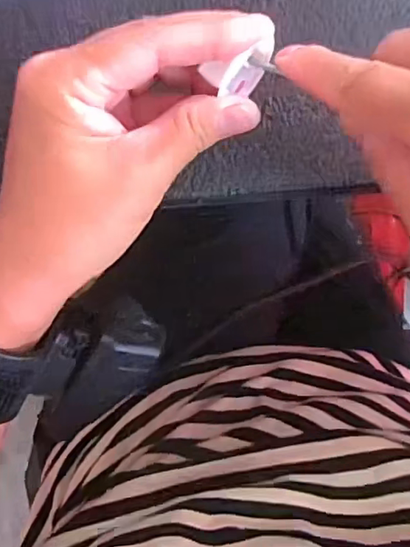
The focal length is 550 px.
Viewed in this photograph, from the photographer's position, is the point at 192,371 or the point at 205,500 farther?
the point at 192,371

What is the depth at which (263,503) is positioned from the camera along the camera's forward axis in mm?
283

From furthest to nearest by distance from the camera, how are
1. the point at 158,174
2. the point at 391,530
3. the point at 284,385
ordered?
the point at 284,385 > the point at 391,530 > the point at 158,174

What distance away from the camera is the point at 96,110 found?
0.630ft

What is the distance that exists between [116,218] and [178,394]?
188 mm

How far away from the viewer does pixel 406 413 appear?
366 mm

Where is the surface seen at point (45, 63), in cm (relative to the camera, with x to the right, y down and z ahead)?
(-5.5, -7.3, 18.3)

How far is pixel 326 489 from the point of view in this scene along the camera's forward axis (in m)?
0.287

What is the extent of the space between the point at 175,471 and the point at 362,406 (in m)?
0.124

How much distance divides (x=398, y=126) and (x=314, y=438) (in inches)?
8.00

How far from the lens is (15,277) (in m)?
0.206

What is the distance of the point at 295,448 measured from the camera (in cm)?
31.6

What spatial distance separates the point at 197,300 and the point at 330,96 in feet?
0.739

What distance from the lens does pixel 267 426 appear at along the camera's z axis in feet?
1.083

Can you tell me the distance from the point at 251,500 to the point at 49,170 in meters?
0.189

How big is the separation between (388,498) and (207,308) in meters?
0.167

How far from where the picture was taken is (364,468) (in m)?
0.296

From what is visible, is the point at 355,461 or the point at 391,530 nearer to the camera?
the point at 391,530

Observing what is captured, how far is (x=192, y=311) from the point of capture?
0.391 m

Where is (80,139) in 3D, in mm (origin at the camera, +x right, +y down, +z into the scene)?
(-44, -47, 190)

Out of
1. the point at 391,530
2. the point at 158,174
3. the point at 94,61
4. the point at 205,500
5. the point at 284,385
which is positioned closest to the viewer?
the point at 94,61

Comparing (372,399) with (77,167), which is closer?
(77,167)

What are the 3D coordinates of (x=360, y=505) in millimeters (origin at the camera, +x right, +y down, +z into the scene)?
(72, 106, 276)
